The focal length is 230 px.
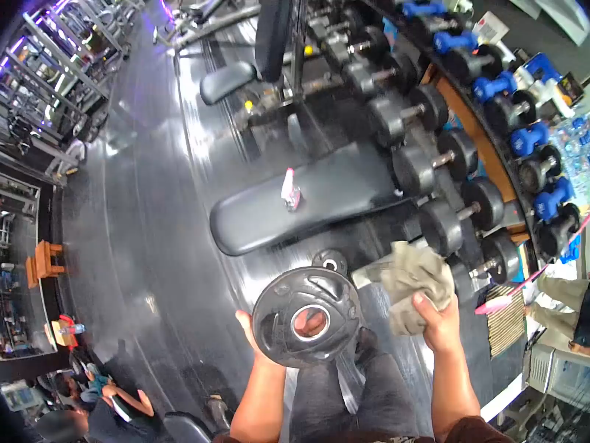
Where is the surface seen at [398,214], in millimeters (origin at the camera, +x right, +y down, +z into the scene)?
(632, -46, 1292)

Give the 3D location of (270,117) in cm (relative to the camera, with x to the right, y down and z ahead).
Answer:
(-17.8, -74.2, 150.0)

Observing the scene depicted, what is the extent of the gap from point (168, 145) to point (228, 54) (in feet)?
3.93

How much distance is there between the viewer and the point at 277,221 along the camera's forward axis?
96.8cm

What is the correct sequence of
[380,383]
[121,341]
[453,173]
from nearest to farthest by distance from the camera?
1. [380,383]
2. [453,173]
3. [121,341]

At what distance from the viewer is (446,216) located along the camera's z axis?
56.3cm

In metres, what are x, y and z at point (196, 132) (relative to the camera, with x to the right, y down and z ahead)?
(-0.793, -0.711, 1.599)

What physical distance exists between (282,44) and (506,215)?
4.203 feet

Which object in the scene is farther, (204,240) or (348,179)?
(204,240)

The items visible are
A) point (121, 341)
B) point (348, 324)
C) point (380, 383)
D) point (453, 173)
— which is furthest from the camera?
point (121, 341)

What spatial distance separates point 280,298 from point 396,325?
18.9cm

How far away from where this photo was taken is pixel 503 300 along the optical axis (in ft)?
3.45

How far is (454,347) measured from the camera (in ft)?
0.77

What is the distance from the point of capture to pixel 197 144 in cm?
154.0

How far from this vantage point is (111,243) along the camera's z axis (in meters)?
1.52

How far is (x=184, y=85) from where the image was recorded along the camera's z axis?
1790mm

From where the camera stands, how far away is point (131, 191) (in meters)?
1.53

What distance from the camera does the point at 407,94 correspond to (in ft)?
2.56

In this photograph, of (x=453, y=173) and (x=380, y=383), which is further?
(x=453, y=173)

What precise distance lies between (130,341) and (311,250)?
1.65m

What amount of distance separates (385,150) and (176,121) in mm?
1707

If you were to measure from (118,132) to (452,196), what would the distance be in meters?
2.79

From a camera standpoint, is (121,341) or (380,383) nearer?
(380,383)
